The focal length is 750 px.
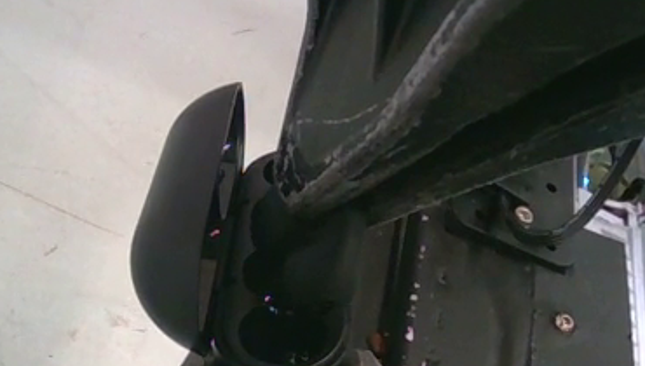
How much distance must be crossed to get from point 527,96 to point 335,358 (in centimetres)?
5.9

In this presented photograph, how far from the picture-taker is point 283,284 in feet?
0.410

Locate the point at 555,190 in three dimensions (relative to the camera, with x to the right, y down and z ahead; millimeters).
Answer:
(123, 5, 403)

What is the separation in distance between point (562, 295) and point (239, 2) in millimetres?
226

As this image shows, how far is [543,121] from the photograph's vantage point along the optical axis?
0.083 m

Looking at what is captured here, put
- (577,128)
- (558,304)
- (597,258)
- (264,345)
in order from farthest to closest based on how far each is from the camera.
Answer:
(597,258), (558,304), (264,345), (577,128)

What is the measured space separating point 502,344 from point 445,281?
1.51 inches

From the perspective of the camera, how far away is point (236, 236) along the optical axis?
0.437ft

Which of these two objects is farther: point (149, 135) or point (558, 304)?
point (558, 304)

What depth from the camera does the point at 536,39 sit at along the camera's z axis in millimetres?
66

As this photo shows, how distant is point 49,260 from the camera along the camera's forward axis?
0.280 metres

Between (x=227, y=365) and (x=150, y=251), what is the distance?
0.073ft

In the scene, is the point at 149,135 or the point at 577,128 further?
the point at 149,135

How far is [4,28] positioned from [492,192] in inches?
9.59

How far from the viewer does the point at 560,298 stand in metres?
0.363

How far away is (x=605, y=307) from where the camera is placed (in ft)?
1.219

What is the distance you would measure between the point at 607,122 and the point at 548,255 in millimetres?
303

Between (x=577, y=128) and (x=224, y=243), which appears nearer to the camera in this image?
(x=577, y=128)

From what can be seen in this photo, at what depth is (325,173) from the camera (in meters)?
0.107

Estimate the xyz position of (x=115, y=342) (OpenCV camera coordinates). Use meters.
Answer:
(-0.077, 0.059, 0.270)

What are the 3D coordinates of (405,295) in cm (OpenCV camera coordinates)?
(3.7, 5.1, 33.6)

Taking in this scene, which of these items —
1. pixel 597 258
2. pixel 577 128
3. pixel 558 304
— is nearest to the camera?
pixel 577 128

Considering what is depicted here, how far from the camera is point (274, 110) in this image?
14.75 inches
